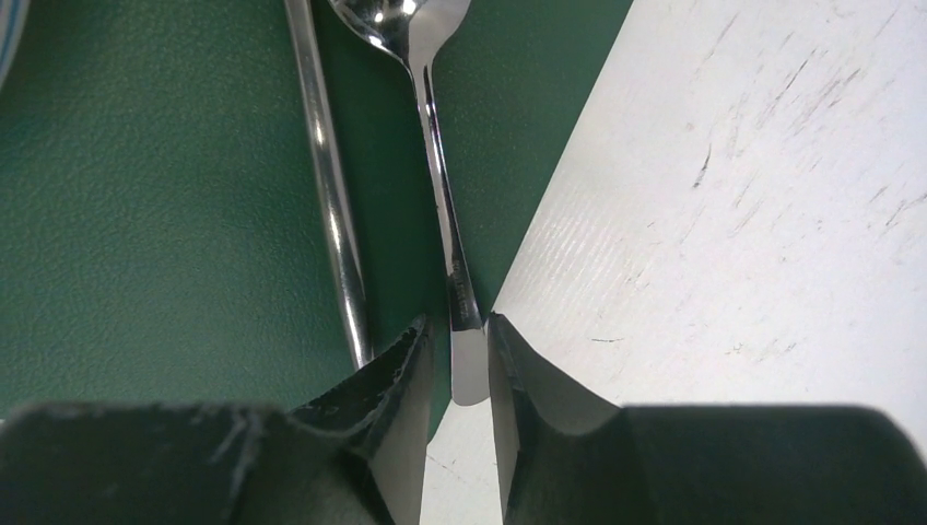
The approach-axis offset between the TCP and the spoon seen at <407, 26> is 33 mm.
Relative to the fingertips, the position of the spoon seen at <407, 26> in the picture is higher.
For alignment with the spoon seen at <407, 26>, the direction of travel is left.
